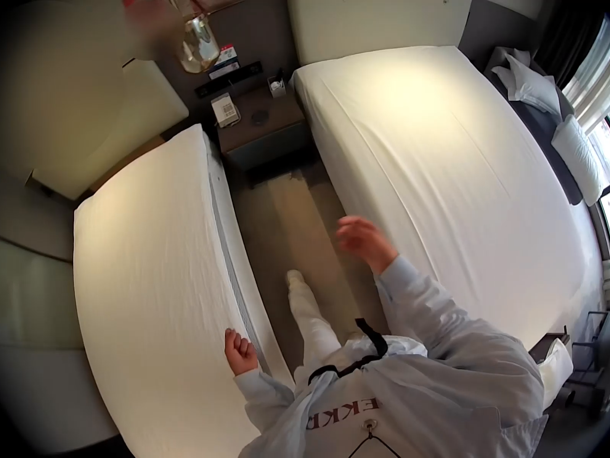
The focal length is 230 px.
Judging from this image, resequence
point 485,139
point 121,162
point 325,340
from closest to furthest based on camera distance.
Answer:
point 325,340
point 485,139
point 121,162

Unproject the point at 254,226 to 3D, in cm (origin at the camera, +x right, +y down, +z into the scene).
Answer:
(-36.7, -1.4, 166.6)

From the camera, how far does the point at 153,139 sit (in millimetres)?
1204

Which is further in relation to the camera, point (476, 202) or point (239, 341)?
point (476, 202)

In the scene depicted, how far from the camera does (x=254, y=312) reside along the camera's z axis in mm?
994

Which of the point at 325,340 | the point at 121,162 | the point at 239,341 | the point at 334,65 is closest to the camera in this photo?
the point at 239,341

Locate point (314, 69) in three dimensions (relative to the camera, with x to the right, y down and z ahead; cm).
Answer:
(4.6, -89.7, 109.1)

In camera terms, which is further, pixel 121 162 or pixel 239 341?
pixel 121 162

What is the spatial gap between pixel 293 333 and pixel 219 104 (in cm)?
137.2

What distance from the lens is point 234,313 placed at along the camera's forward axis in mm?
851

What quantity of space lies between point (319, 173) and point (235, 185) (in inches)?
25.01

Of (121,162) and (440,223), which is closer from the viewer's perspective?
(440,223)

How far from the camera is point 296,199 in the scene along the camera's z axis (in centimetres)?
150.8

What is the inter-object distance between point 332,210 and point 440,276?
94.7 centimetres

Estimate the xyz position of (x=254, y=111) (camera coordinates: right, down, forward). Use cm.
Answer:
(-28.5, -65.3, 116.8)

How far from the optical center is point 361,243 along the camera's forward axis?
437 mm

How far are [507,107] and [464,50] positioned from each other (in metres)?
0.636

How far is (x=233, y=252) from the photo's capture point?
3.483 feet

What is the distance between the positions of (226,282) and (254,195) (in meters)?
0.880

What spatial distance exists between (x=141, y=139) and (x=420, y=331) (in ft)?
5.421

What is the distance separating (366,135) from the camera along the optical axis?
959 millimetres

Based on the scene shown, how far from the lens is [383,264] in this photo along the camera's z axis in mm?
420

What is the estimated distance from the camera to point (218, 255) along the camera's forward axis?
91.5 cm
